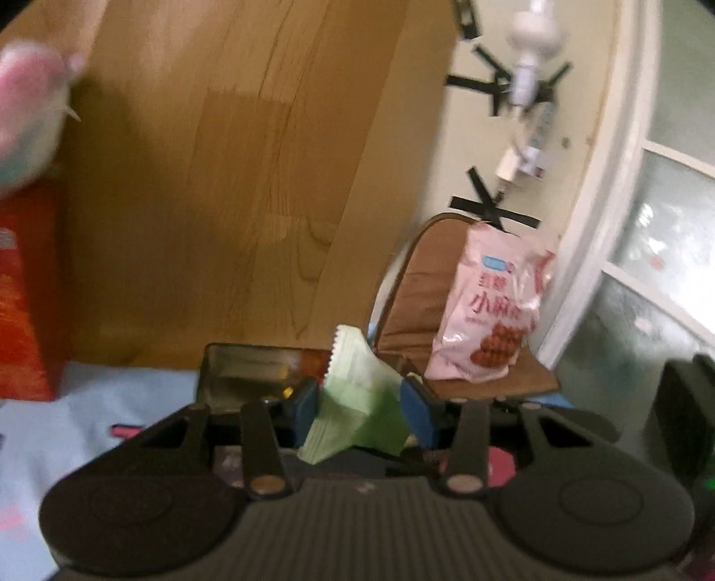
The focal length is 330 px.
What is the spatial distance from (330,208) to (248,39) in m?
0.213

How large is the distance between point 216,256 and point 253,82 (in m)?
0.191

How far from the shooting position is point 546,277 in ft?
1.678

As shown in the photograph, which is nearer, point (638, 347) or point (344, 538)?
point (344, 538)

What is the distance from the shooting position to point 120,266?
29.2cm

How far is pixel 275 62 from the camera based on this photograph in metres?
0.254

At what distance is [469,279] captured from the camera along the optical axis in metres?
0.426

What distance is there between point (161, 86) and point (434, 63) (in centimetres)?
30.8

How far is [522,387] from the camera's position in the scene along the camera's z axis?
505 millimetres

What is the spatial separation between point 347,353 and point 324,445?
4.5cm

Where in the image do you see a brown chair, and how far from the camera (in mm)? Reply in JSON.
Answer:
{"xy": [416, 286], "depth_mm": 477}

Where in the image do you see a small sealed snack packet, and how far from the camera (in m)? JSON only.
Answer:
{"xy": [358, 393], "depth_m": 0.149}

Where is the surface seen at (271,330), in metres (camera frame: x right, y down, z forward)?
(-0.126, 0.030, 0.435)

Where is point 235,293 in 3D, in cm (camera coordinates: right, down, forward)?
(-15.7, -1.7, 37.8)

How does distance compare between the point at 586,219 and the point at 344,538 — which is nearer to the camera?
the point at 344,538

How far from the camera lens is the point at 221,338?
15.79 inches

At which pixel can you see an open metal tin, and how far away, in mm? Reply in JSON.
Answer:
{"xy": [241, 376], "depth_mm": 292}

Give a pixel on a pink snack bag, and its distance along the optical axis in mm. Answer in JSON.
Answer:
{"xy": [487, 309], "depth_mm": 431}

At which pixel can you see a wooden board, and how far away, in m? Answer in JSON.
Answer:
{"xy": [233, 179], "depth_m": 0.304}

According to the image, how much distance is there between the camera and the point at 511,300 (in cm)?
43.6

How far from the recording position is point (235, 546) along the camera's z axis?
0.133 feet

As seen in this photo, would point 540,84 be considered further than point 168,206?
Yes
